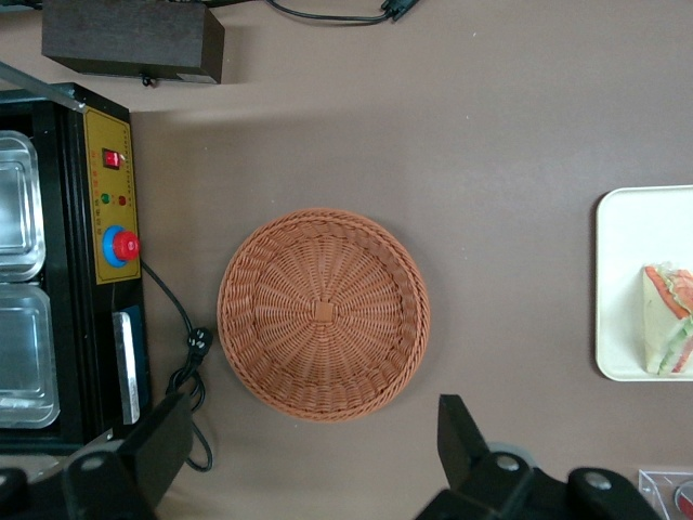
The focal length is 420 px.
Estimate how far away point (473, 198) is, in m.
0.591
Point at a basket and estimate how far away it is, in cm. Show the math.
Pixel: (323, 312)
Edge pixels: (248, 240), (400, 391)
Span in the image = √((400 - 248)² + (391 - 240)²) = 214 px
Real span ≈ 29.0 cm
Distance from the camera = focal length · real span / span in the image = 420 · 29.0 / 214 = 56.9 cm
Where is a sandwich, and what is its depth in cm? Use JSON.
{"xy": [667, 335], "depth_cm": 51.5}
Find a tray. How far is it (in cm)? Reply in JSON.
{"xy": [623, 281], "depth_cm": 57.6}
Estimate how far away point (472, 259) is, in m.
0.597
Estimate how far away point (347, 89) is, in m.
0.600
